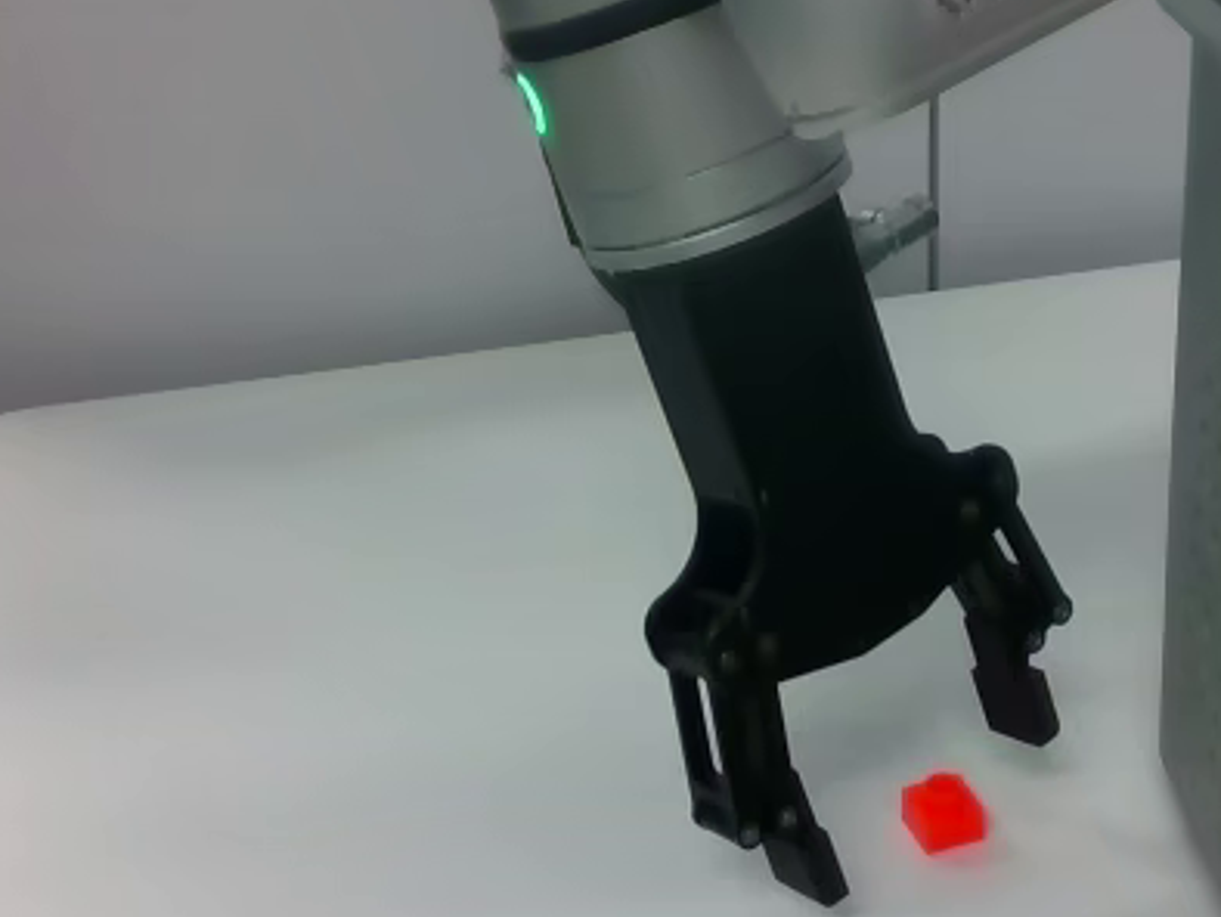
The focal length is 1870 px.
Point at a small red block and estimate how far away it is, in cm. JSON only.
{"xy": [943, 810], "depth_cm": 44.6}
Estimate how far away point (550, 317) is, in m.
0.724
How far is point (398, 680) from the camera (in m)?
0.520
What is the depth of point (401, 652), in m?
0.530
